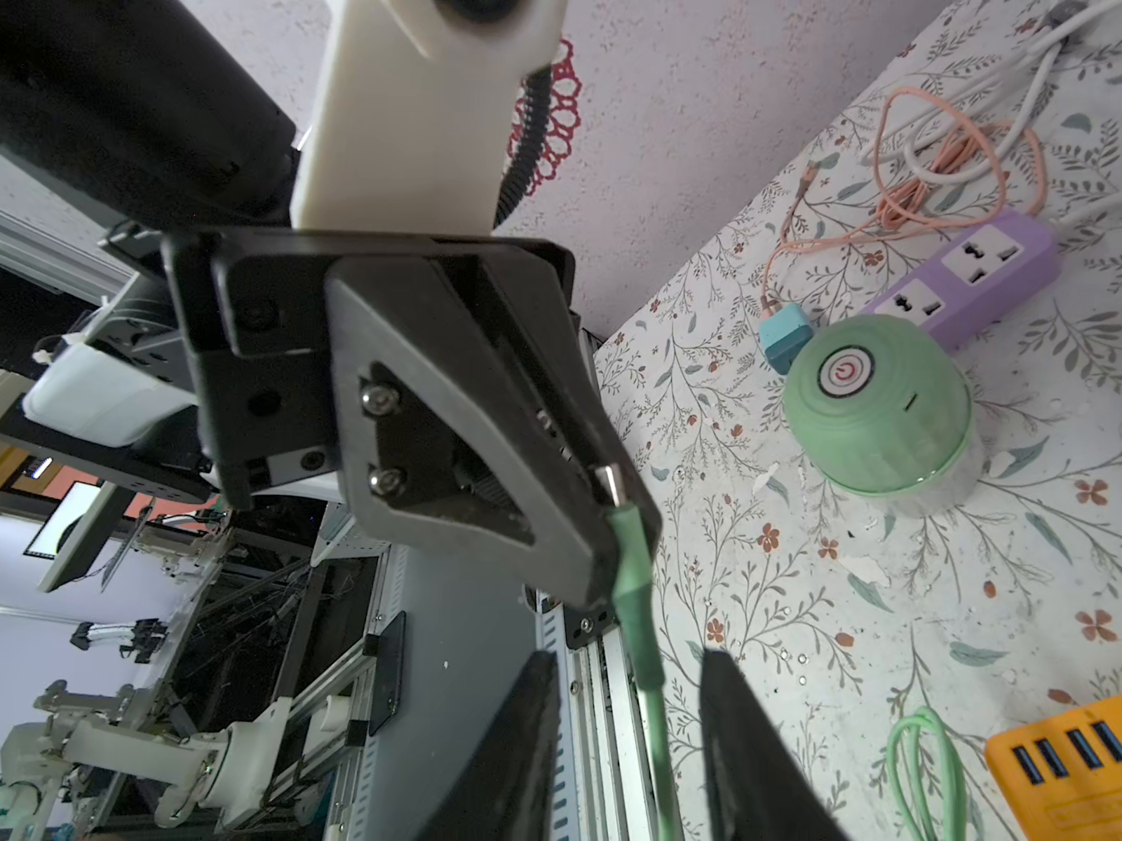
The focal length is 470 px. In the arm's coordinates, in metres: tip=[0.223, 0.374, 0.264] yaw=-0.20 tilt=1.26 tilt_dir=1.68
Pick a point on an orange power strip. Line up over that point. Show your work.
Orange power strip: pixel (1104, 772)
Going straight down, the gripper lands at: (961, 765)
Error right in the picture ≈ 0.055 m
Error up in the picture ≈ -0.006 m
Picture right, in the arm's axes = (cos(yaw), sin(yaw)) = (cos(-0.20), sin(-0.20)) = (0.980, -0.199)
Picture up, in the arm's axes = (-sin(yaw), cos(yaw)) = (0.199, 0.980)
Move = error right × picture right + error up × picture up = 0.055 × (0.980, -0.199) + (-0.006) × (0.199, 0.980) = (0.053, -0.017) m
Goal = tip + move = (0.223, 0.374) + (0.053, -0.017) = (0.276, 0.357) m
Length of the move = √(0.053² + (-0.017)²) = 0.056 m
Lined up to begin with (within 0.02 m)? 0.056 ≥ 0.02, so no
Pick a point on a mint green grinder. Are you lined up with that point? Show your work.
Mint green grinder: pixel (875, 387)
Going straight down, the gripper lands at: (961, 765)
Error right in the picture ≈ 0.042 m (measured parallel to the ground, though from here the point appears left of the landing spot)
Error up in the picture ≈ 0.134 m
Picture right, in the arm's axes = (cos(yaw), sin(yaw)) = (cos(-0.20), sin(-0.20)) = (0.980, -0.199)
Picture up, in the arm's axes = (-sin(yaw), cos(yaw)) = (0.199, 0.980)
Move = error right × picture right + error up × picture up = 0.042 × (0.980, -0.199) + 0.134 × (0.199, 0.980) = (0.068, 0.123) m
Goal = tip + move = (0.223, 0.374) + (0.068, 0.123) = (0.291, 0.497) m
Length of the move = √(0.068² + 0.123²) = 0.141 m
Lined up (within 0.02 m)? 0.141 ≥ 0.02, so no
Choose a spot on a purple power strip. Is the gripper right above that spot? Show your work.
Purple power strip: pixel (1001, 261)
Going straight down, the gripper lands at: (961, 765)
Error right in the picture ≈ 0.123 m
Error up in the picture ≈ 0.237 m
Picture right, in the arm's axes = (cos(yaw), sin(yaw)) = (cos(-0.20), sin(-0.20)) = (0.980, -0.199)
Picture up, in the arm's axes = (-sin(yaw), cos(yaw)) = (0.199, 0.980)
Move = error right × picture right + error up × picture up = 0.123 × (0.980, -0.199) + 0.237 × (0.199, 0.980) = (0.168, 0.208) m
Goal = tip + move = (0.223, 0.374) + (0.168, 0.208) = (0.391, 0.582) m
Length of the move = √(0.168² + 0.208²) = 0.267 m
Lined up (within 0.02 m)? 0.267 ≥ 0.02, so no
